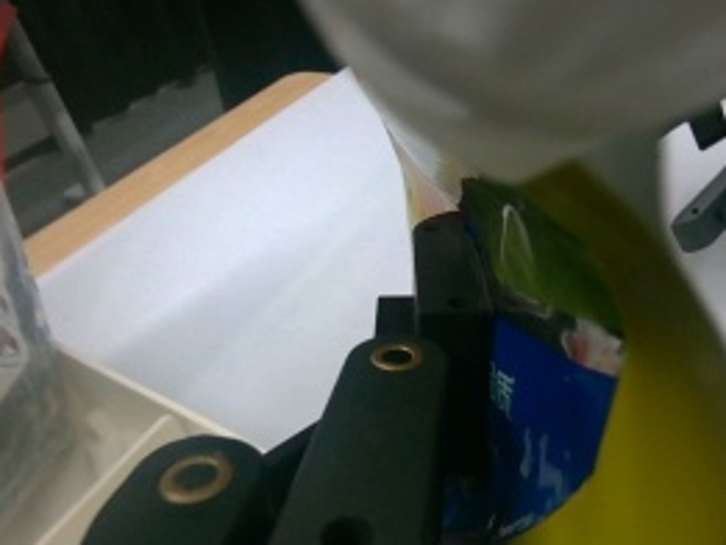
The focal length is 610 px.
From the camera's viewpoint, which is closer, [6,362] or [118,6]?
[6,362]

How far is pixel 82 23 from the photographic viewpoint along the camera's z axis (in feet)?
7.133

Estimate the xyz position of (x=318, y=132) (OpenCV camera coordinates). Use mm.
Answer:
(-39, -131, 579)

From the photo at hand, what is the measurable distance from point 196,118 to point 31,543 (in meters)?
2.248

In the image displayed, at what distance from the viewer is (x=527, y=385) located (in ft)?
0.261

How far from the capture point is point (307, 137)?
57.5cm

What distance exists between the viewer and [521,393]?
0.264 feet

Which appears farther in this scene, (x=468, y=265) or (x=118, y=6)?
(x=118, y=6)

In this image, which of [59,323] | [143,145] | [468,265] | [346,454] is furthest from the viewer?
[143,145]

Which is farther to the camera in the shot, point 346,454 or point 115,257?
point 115,257

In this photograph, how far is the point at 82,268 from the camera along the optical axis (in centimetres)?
44.9

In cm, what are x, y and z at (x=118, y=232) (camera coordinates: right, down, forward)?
(-18.3, -3.0, 48.2)

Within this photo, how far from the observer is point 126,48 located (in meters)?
2.331

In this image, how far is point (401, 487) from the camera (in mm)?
57

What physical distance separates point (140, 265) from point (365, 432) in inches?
15.93

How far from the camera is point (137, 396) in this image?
0.259 metres

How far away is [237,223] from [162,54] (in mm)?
2269

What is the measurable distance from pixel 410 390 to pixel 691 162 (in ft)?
1.462

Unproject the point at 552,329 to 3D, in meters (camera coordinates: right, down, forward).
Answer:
(0.025, 0.007, 0.076)

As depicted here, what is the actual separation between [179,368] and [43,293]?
14.5 centimetres

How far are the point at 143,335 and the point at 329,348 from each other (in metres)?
0.118

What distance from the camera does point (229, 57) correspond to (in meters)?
1.509

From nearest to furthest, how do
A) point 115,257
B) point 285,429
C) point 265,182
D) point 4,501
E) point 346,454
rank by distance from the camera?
1. point 346,454
2. point 4,501
3. point 285,429
4. point 115,257
5. point 265,182
